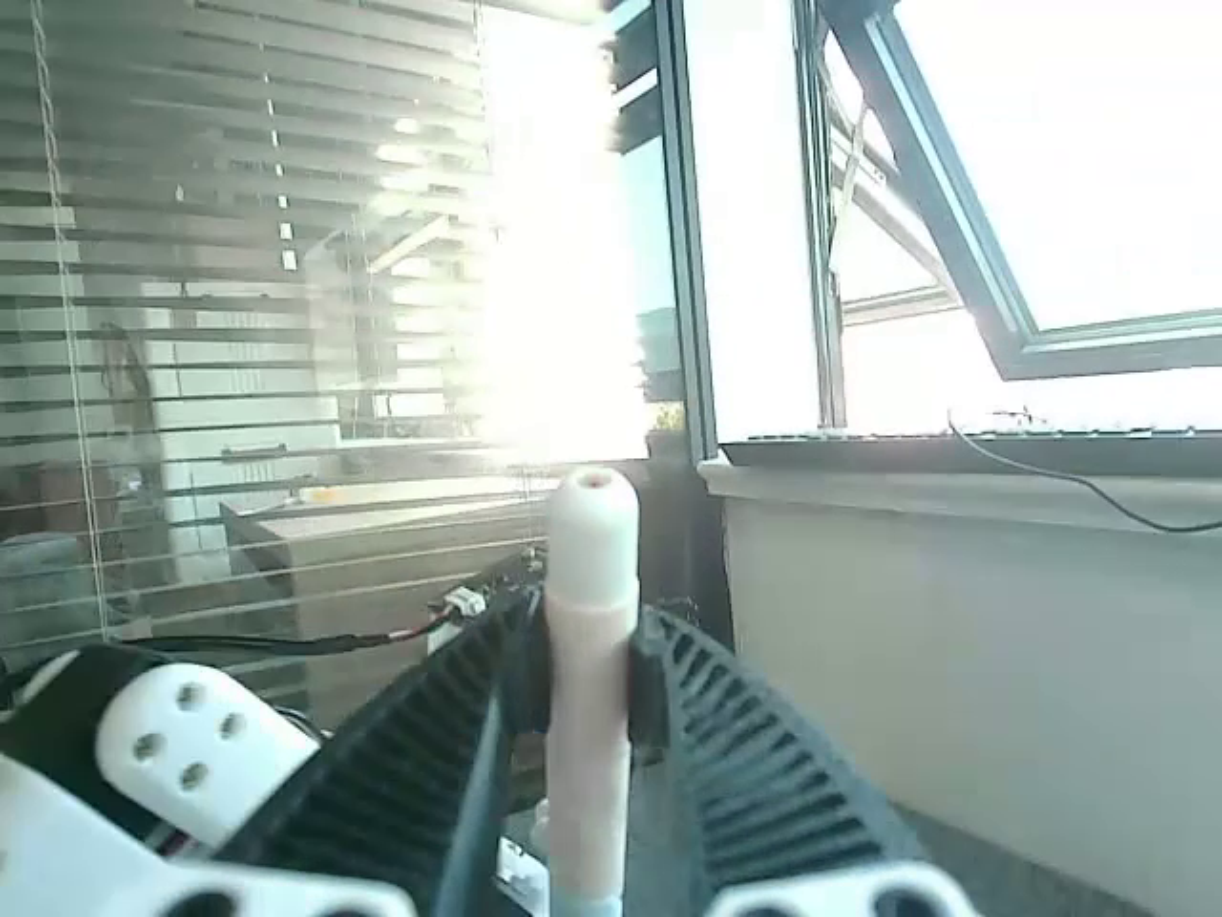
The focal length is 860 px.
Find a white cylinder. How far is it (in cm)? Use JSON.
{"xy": [592, 587], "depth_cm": 11.9}
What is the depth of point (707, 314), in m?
0.808
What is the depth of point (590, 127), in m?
0.806
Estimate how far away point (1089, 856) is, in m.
0.537
